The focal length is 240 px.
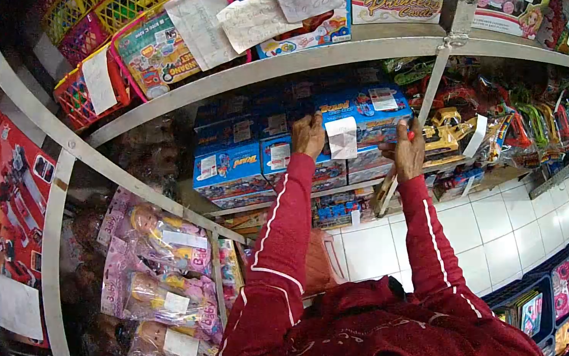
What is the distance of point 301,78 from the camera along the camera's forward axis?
2.297 ft

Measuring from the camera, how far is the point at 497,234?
1.065 m

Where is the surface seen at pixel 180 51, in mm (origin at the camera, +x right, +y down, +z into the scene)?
(-155, -175, 278)

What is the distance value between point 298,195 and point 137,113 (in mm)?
324

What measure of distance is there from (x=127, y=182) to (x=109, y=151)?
26.64 inches

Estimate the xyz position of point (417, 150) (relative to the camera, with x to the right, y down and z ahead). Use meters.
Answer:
(0.230, -0.049, 0.361)

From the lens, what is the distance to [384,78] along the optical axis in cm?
65.3

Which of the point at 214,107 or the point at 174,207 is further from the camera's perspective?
the point at 214,107

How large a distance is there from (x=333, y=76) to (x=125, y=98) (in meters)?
0.581

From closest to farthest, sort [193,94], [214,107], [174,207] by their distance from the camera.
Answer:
1. [193,94]
2. [174,207]
3. [214,107]

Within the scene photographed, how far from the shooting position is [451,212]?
1.155 m

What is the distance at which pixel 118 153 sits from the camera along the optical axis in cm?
87.5

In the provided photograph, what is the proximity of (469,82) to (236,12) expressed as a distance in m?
0.796

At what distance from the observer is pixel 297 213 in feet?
1.301

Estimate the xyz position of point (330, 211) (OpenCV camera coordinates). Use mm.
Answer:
(215, 160, 1106)

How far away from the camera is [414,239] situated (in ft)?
1.142

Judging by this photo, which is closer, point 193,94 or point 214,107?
point 193,94

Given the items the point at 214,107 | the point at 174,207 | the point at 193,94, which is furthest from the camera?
the point at 214,107

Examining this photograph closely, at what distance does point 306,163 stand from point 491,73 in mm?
817

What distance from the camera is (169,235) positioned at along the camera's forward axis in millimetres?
681

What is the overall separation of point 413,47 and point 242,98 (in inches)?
22.46

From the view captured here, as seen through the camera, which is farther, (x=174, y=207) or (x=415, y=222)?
(x=174, y=207)

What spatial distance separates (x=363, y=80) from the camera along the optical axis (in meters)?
0.653
